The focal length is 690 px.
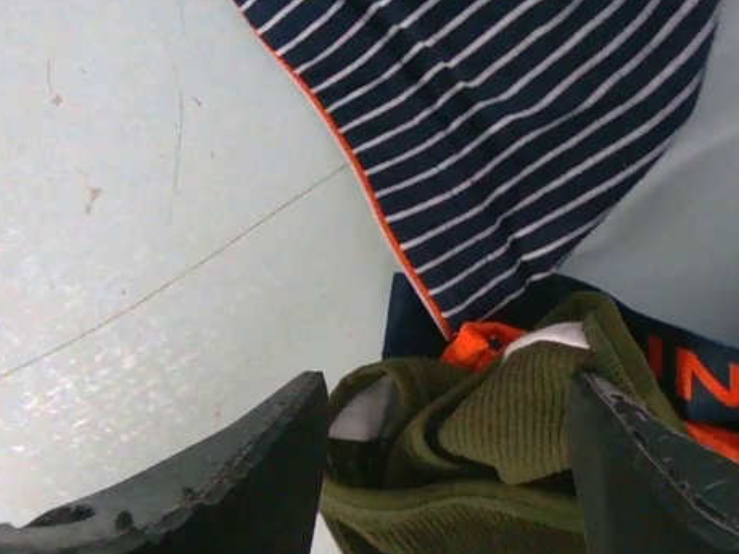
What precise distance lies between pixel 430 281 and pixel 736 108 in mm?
85

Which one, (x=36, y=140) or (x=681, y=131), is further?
(x=36, y=140)

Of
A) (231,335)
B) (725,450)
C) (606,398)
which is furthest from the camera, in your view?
(231,335)

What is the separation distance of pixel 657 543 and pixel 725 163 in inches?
4.52

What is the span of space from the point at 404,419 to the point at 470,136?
72mm

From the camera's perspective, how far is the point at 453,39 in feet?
0.512

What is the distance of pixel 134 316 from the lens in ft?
0.685

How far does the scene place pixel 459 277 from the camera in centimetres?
17.3

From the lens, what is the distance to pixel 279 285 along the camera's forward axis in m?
0.197

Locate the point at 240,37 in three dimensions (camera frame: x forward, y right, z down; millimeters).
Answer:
(174, -30, -58)

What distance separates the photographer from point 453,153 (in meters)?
0.165

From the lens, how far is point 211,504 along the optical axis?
80 millimetres

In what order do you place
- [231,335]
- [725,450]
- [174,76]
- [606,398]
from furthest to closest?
1. [231,335]
2. [174,76]
3. [725,450]
4. [606,398]

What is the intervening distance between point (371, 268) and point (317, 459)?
6.5 cm

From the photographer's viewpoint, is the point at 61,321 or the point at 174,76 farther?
the point at 61,321

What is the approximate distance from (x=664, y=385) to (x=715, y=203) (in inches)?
1.89

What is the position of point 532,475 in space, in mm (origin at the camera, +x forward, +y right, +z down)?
(163, 40, 48)

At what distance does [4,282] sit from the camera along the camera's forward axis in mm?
212

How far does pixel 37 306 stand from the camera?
21.3 cm

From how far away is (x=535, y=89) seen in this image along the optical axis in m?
0.156

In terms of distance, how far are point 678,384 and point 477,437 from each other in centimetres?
5.0

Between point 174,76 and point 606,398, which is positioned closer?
point 606,398

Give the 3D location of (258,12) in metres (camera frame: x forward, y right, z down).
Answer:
(0.166, -0.025, -0.061)
